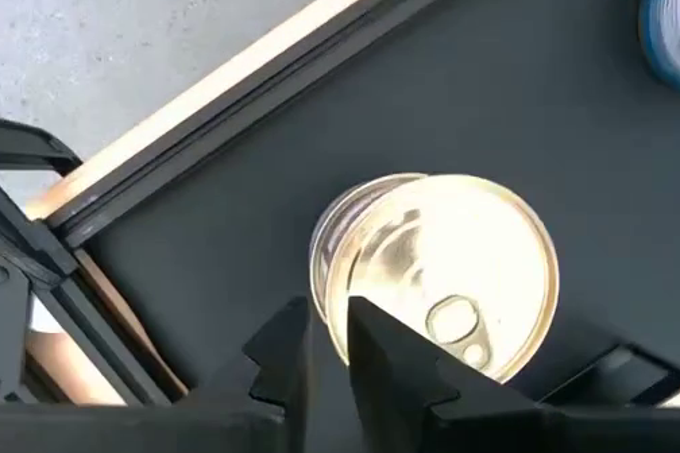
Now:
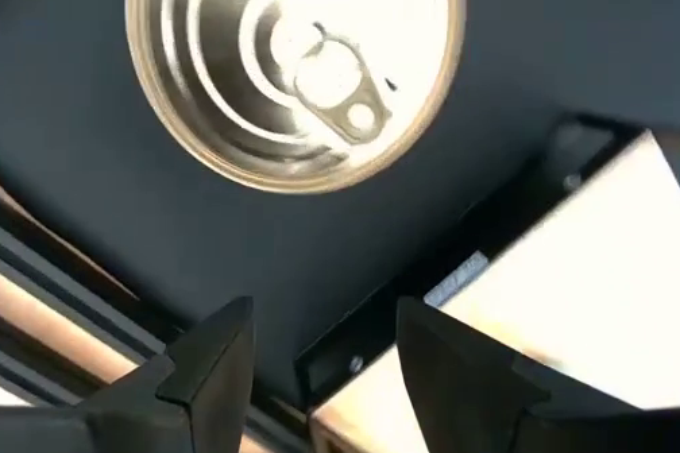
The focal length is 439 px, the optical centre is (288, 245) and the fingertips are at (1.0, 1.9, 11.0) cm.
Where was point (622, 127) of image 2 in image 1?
[675, 370]
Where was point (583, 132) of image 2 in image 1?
[633, 359]
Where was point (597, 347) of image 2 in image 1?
out of view
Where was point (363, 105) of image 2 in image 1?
[476, 346]
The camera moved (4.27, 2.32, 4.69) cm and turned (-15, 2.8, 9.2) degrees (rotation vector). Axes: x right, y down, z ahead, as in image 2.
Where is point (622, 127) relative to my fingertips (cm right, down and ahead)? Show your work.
In image 1: (675, 370)
Lens distortion: small
Without the rotation = (675, 370) rotated by (15, -2.8, -9.2) degrees = (636, 192)
Parallax in y = 192 - 127 = 65 px
Pixels from centre = 192 - 245 = -53 px
Depth = (focal length * move down - pixels from centre * move ahead) / parallax = (439 * 2.32 - (-53) * 4.69) / 65 = (1018.48 - (-248.57)) / 65 = 1267.05 / 65 = 19.5 cm
Right of the camera ~ 15.1 cm
Down from the camera ~ -5.3 cm
From the fingertips = (right, down, depth) - fingertips = (15.1, -5.3, 19.5) - (1.0, 1.9, 11.0) = (14.1, -7.2, 8.5) cm
If I closed now, would that point be between the fingertips? no
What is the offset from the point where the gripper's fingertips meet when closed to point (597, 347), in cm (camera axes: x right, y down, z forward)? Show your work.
In image 1: out of view, so can't triangulate
Depth ~ 22.6 cm
Right of the camera ~ 16.1 cm
Down from the camera ~ 5.3 cm
From the fingertips = (right, down, depth) - fingertips = (16.1, 5.3, 22.6) - (1.0, 1.9, 11.0) = (15.1, 3.4, 11.6) cm
If I closed now, would that point be between the fingertips? no
